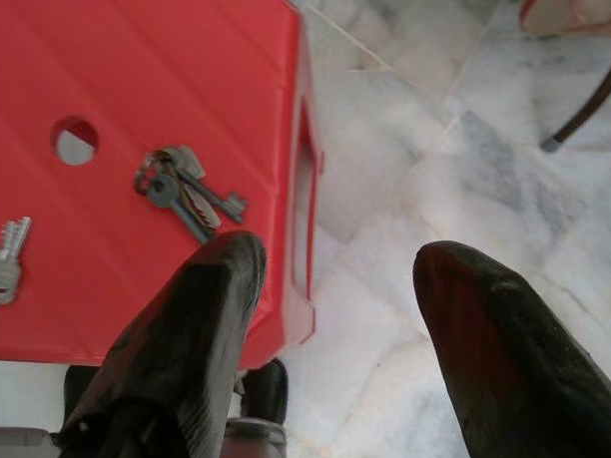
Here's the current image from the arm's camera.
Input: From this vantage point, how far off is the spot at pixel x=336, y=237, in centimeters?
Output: It's 67.8 centimeters away.
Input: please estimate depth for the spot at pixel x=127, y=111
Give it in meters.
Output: 0.244 meters.
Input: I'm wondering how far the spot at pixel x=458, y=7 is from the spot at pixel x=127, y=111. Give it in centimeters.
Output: 75.1 centimeters
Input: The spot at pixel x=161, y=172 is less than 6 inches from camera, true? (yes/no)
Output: No.
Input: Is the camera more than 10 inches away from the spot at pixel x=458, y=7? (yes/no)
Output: Yes.
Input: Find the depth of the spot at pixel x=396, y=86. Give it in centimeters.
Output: Maybe 72.4 centimeters.
